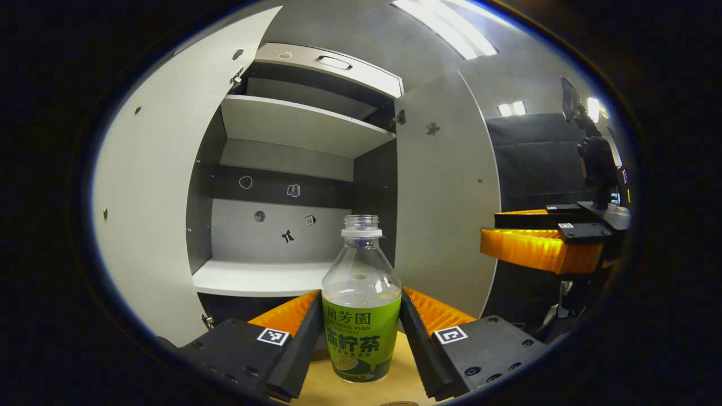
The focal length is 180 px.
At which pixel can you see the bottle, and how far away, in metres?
[361,316], 0.098 metres

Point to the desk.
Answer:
(395, 383)

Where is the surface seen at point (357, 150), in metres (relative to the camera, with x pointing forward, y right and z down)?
(0.641, -0.013, -0.231)

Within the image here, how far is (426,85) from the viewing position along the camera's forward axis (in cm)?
38.7

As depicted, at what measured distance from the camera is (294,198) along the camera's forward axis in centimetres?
58.9

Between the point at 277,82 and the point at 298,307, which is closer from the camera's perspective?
the point at 298,307

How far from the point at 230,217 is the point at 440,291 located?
2.050 feet

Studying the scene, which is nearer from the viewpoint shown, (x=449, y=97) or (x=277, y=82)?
(x=449, y=97)

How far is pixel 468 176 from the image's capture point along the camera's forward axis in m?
0.30

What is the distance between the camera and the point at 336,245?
26.21 inches

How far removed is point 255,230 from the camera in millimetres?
510

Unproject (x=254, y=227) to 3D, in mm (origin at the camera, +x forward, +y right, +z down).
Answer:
(508, -343, 82)

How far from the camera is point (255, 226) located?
51.0 centimetres

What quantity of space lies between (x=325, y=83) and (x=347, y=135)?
0.22 meters

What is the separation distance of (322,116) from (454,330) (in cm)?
50.5

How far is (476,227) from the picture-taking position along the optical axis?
27.9 cm

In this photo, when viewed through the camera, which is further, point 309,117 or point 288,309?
point 309,117

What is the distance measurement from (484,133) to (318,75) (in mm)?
477

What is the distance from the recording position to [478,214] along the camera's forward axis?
0.916 ft
